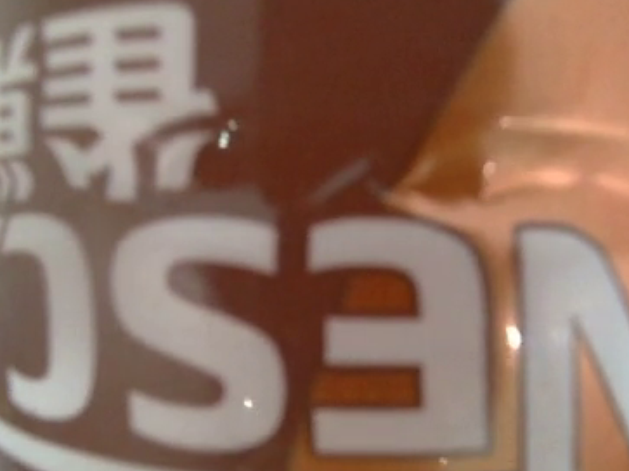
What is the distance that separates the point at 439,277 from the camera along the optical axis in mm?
53

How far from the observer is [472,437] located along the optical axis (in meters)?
0.051

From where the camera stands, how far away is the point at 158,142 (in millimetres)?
57

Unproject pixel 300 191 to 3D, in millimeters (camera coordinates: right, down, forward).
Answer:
(-1, -3, 54)

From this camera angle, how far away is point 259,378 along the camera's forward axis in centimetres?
5.2

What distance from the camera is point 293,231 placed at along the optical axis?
5.4cm

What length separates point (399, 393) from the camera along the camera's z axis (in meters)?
0.051

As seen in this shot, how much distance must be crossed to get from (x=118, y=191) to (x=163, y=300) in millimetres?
10

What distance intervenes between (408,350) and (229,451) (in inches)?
0.62

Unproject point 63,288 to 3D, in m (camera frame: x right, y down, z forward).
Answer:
(-0.021, 0.005, 0.058)

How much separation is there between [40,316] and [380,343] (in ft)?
0.097

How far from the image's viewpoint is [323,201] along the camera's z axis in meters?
0.054

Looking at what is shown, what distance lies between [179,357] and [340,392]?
1.3cm

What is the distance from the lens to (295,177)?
54 mm

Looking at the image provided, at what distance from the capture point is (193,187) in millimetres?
56

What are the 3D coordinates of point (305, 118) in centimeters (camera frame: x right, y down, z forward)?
(-0.1, -0.9, 5.5)
